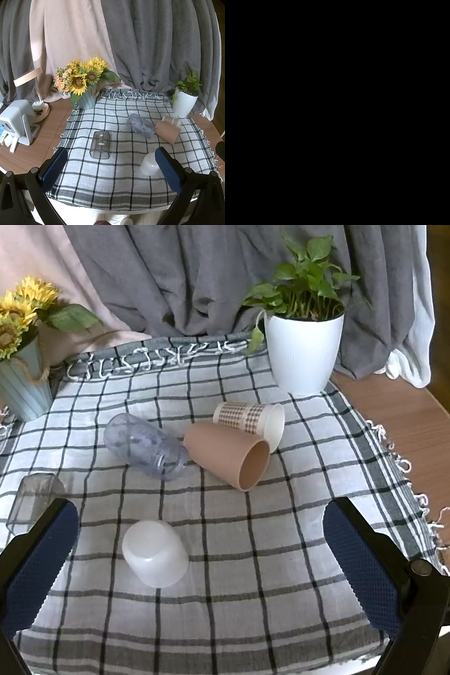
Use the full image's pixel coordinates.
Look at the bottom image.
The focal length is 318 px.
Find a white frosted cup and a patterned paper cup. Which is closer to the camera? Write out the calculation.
White frosted cup: at (155, 554), depth ≈ 29.3 cm
Patterned paper cup: at (250, 419), depth ≈ 43.8 cm
Comparison: 29.3 < 43.8
Closer to the camera: white frosted cup
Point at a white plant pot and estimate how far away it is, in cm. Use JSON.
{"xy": [304, 354], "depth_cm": 49.0}
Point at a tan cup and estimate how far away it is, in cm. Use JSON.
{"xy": [230, 455], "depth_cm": 38.6}
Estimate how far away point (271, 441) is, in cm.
45.5
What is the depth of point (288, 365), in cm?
52.2
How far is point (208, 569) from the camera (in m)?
0.334
